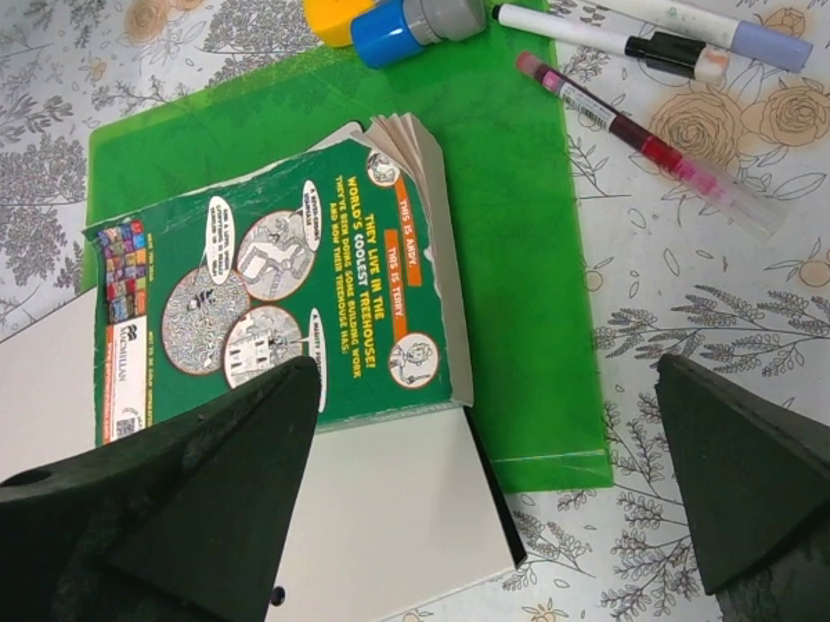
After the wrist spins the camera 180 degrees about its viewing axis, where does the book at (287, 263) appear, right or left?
Right.
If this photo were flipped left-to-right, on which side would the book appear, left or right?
Right.
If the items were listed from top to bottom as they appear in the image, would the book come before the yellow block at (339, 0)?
No.
